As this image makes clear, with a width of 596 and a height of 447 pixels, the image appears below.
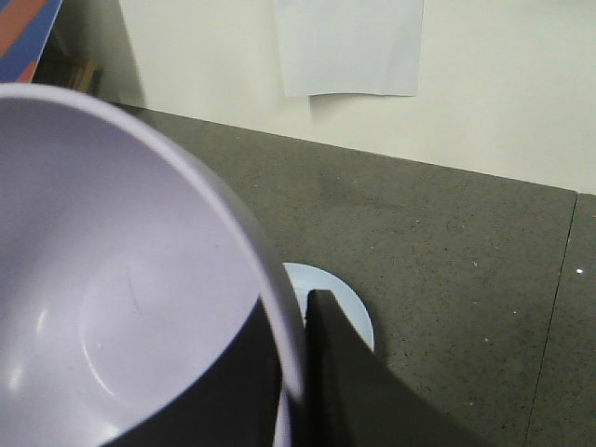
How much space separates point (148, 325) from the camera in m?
0.153

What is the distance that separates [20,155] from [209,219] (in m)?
0.056

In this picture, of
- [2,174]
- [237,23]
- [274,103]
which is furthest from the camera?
[274,103]

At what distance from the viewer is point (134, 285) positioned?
0.154 m

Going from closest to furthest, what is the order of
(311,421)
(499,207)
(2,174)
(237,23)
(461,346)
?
1. (311,421)
2. (2,174)
3. (461,346)
4. (499,207)
5. (237,23)

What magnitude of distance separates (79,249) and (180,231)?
38mm

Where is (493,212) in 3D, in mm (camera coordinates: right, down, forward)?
(270, 6, 641)

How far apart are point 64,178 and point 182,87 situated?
86.1cm

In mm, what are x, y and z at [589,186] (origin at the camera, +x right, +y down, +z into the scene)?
(405, -30, 644)

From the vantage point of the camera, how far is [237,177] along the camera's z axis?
2.596 ft

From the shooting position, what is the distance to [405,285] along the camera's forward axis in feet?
1.843

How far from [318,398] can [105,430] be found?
0.102 metres

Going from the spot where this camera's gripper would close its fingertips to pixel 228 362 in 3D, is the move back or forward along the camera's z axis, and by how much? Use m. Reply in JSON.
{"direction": "back", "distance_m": 0.040}

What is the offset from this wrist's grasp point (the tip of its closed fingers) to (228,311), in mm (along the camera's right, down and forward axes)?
(-22, 2, 22)

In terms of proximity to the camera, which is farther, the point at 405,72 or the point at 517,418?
the point at 405,72

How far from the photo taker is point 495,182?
2.269ft

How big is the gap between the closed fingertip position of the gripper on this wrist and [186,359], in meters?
0.051

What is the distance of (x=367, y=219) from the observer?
2.181 feet

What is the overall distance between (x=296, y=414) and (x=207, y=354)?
0.067 metres

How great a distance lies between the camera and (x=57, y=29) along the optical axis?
41.27 inches

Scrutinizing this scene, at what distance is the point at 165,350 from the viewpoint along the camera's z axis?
0.500 ft

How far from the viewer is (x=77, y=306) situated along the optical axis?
157 mm

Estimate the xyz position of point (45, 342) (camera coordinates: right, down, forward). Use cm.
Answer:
(-8.5, 4.5, 15.5)

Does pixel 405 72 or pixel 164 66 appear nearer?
pixel 405 72

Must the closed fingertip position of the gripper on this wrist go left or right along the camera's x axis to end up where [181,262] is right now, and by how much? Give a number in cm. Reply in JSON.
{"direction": "left", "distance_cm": 3.8}

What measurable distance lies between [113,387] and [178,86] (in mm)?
877
